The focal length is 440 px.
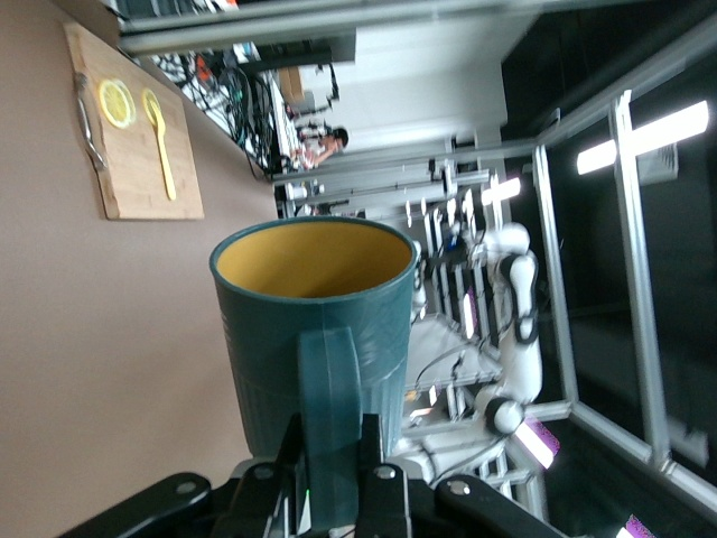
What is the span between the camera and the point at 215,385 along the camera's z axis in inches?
33.70

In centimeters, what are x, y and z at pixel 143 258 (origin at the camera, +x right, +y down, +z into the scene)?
(-31.9, -2.3, 63.1)

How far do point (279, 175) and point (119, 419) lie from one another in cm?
149.0

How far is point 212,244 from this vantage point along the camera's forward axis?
3.147 ft

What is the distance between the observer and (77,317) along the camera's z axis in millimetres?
463

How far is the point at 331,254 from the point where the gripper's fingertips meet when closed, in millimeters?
82

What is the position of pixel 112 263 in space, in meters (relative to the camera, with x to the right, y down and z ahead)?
(-0.317, -0.013, 0.548)

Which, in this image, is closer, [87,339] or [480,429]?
[87,339]

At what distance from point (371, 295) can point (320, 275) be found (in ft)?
0.23

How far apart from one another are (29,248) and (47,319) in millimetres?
71

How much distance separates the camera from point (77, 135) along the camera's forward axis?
0.51 meters

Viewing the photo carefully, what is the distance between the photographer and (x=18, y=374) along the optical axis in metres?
0.37

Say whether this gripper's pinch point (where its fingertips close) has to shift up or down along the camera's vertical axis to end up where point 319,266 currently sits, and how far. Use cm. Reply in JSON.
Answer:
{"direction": "up", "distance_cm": 6.6}

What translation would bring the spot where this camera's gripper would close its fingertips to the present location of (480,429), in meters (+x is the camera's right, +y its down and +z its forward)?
(0.334, 0.365, 1.020)

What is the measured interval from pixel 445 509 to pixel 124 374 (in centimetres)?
53.9

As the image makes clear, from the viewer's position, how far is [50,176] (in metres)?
0.45

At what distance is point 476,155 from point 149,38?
4.245 feet

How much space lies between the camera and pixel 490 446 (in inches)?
45.71

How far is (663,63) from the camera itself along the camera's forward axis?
0.99 meters

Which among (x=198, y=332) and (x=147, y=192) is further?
(x=198, y=332)

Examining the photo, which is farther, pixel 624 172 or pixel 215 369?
pixel 624 172

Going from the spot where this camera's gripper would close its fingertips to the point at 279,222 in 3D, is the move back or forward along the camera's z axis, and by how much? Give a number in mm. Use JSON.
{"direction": "forward", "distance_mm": 26}

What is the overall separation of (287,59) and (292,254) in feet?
4.16

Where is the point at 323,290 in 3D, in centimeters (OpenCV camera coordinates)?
(-1.9, 0.8, 21.0)

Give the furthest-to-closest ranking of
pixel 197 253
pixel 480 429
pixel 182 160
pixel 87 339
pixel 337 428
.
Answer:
pixel 480 429
pixel 197 253
pixel 182 160
pixel 87 339
pixel 337 428

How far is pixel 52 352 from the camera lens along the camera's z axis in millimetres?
417

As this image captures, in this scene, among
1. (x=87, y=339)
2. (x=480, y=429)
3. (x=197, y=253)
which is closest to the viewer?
(x=87, y=339)
